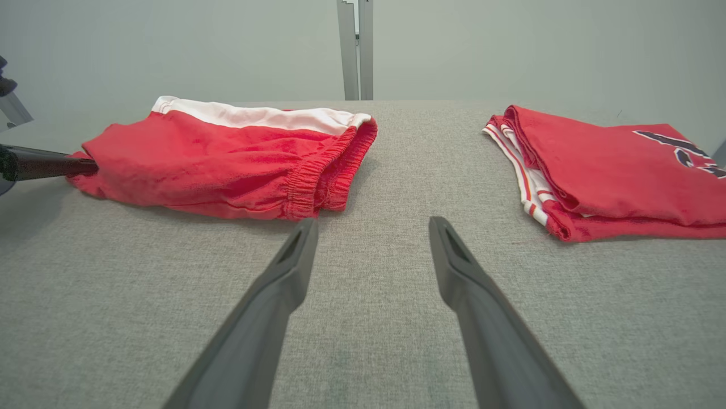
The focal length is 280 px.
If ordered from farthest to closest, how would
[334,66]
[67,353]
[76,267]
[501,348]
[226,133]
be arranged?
[334,66]
[226,133]
[76,267]
[67,353]
[501,348]

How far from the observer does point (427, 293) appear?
175 mm

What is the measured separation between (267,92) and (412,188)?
24.88 inches

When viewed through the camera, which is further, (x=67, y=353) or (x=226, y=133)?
(x=226, y=133)

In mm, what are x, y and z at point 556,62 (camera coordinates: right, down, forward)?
(469, -338, 650)

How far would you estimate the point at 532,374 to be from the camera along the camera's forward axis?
0.186ft

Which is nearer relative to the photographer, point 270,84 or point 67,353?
point 67,353

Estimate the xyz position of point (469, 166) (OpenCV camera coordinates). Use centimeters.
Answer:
(10.5, -3.6, 27.0)

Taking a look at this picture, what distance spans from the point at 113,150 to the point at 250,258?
164mm

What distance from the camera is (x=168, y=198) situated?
0.206 meters

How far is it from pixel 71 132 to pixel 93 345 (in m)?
0.379

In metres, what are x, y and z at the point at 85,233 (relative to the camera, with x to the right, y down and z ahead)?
(-0.226, 0.024, 0.220)

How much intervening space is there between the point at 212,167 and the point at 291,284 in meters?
0.149

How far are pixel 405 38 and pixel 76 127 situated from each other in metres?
0.636

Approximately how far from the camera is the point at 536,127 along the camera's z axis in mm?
272

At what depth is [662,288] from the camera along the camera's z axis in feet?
0.563

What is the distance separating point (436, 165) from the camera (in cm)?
27.2

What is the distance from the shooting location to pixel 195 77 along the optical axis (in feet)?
2.350

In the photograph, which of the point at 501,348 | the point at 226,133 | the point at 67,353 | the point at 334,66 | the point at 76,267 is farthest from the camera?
the point at 334,66

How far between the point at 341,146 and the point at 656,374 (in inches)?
9.22

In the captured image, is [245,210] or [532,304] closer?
[532,304]

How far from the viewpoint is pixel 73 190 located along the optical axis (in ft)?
0.864

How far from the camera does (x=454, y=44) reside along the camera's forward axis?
2.099 feet
